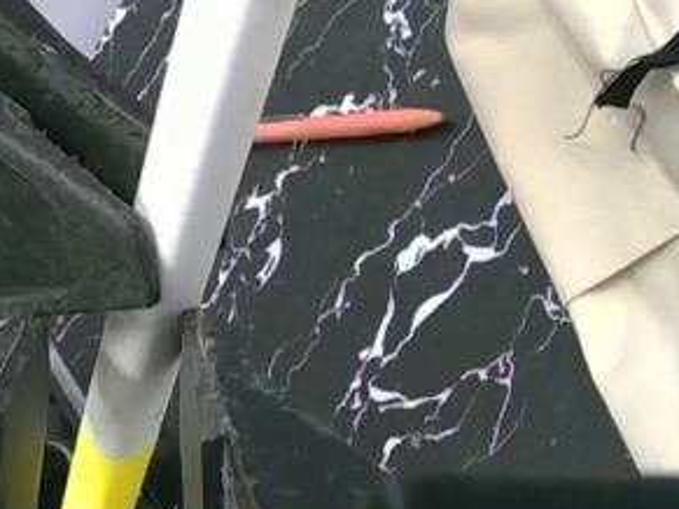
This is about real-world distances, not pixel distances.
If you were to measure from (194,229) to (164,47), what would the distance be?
0.54m

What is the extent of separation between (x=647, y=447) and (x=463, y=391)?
105mm

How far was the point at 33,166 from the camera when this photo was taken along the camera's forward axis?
0.441ft

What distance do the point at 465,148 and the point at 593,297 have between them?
12.5cm

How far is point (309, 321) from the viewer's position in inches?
19.55

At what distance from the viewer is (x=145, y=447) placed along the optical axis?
160 millimetres

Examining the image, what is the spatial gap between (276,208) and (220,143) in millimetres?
408

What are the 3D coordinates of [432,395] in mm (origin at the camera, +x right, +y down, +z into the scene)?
(37, 59, 439)

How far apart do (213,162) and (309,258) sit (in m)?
0.38

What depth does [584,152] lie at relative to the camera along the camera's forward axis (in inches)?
14.49

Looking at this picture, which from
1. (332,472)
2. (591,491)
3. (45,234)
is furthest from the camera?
(45,234)

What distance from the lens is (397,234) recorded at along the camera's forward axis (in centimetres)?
47.8

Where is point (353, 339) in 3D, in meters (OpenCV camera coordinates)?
(0.004, 0.039, 0.474)

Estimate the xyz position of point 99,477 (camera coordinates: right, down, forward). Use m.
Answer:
(-0.039, 0.036, 0.162)

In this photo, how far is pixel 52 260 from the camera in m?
0.14

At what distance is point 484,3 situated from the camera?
411 millimetres

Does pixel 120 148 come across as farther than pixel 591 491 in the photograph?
Yes

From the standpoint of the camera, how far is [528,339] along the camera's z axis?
41.8 centimetres

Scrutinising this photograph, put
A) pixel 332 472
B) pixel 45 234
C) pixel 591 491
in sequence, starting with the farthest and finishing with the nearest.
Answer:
pixel 45 234 → pixel 332 472 → pixel 591 491

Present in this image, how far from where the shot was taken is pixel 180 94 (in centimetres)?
12.5

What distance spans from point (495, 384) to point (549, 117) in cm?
10.9

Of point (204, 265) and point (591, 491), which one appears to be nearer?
point (591, 491)
